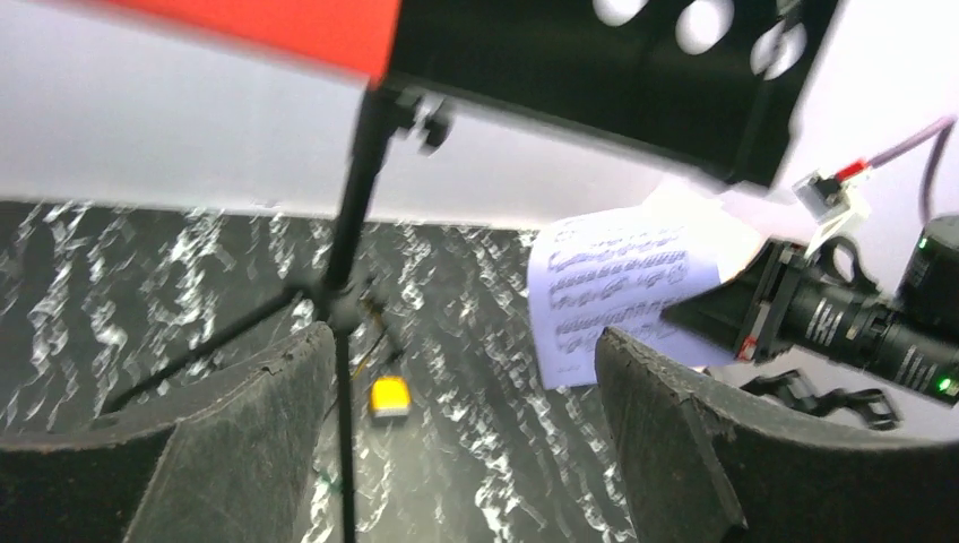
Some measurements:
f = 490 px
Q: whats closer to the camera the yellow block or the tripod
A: the tripod
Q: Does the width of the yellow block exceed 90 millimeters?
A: no
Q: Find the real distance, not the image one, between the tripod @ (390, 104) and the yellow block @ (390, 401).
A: 426 millimeters
